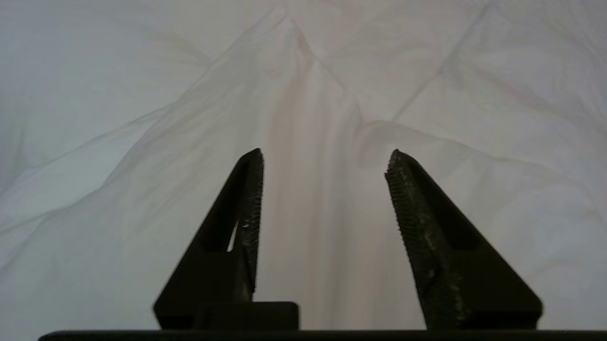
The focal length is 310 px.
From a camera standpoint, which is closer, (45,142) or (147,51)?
(45,142)

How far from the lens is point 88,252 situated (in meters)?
0.263

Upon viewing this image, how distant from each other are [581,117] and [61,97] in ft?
2.483

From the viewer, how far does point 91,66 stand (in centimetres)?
36.1

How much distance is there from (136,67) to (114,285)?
0.263 m

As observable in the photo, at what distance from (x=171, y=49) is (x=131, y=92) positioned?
0.315ft

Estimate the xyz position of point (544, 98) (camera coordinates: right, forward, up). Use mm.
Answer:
(407, 507, 122)

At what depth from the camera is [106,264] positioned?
259mm

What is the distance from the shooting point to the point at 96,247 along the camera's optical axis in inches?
10.30

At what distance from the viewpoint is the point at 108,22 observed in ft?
1.350

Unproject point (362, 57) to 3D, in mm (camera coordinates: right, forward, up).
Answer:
(100, 522, 195)

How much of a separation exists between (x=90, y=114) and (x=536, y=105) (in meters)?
0.637

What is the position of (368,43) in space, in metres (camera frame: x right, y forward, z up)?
(0.118, 0.553, 0.232)

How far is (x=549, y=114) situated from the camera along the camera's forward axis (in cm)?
48.4

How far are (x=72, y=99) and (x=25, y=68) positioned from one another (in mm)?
70

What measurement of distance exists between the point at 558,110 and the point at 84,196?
2.230 feet

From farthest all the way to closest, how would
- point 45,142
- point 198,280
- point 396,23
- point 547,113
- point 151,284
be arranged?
point 396,23 > point 547,113 > point 45,142 > point 151,284 > point 198,280

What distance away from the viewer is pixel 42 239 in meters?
0.276

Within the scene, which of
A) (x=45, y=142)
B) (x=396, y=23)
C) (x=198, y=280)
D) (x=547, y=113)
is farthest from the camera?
(x=396, y=23)

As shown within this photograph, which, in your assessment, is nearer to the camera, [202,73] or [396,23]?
[202,73]

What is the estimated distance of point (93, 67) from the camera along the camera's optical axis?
0.360m

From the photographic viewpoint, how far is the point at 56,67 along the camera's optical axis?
348 millimetres

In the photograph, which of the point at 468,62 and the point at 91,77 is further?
the point at 468,62
